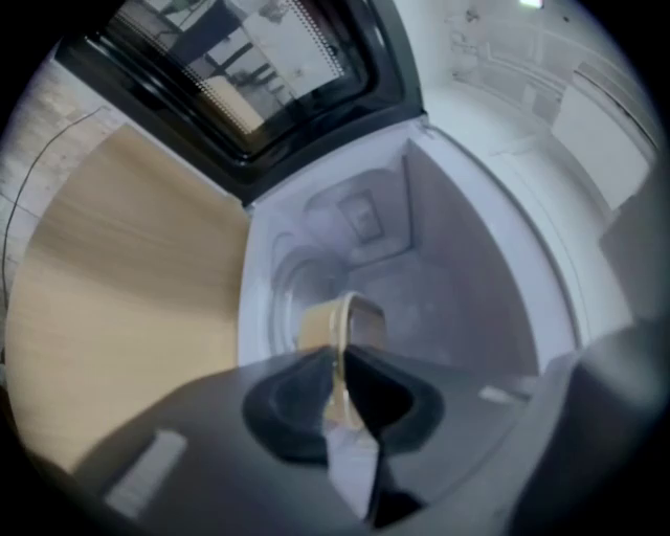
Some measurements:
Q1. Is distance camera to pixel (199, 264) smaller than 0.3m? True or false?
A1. true

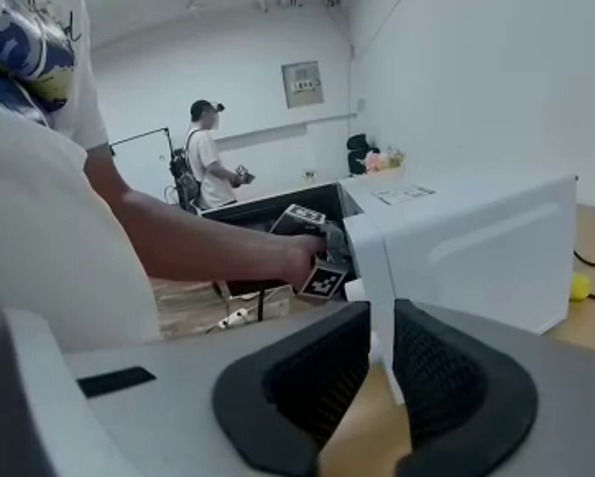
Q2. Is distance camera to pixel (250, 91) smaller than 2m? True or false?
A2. false

